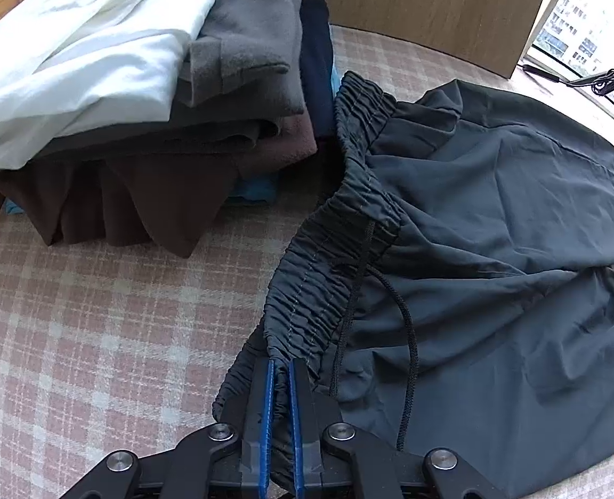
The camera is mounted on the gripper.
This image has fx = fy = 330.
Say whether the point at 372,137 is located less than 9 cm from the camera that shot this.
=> no
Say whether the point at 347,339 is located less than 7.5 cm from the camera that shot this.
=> no
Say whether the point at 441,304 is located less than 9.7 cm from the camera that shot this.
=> no
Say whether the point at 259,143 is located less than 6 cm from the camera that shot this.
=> no
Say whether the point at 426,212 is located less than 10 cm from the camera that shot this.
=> no
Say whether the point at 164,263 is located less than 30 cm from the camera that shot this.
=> yes
